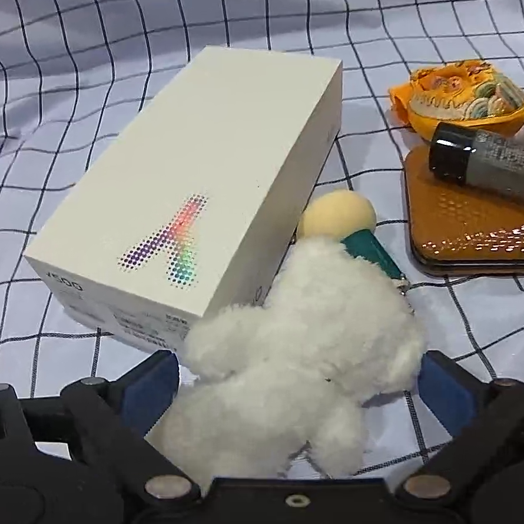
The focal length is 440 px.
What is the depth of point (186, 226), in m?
0.165
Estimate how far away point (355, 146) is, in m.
0.268
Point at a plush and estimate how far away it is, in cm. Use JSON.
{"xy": [296, 360], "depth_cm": 14.3}
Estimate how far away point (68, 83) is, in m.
0.333
